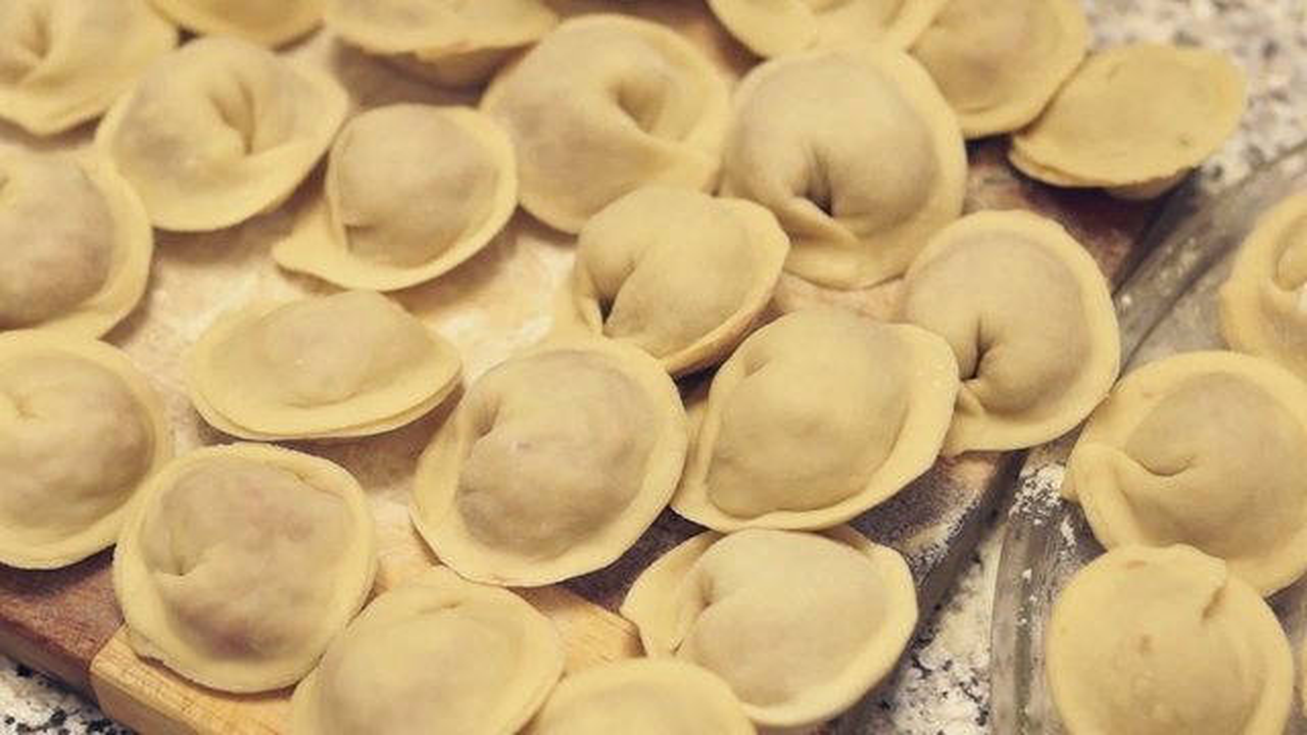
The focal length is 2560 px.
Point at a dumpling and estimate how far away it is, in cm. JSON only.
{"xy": [817, 423], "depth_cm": 35.4}
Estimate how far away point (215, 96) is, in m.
0.395
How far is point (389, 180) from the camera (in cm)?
38.6
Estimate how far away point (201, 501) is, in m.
0.348
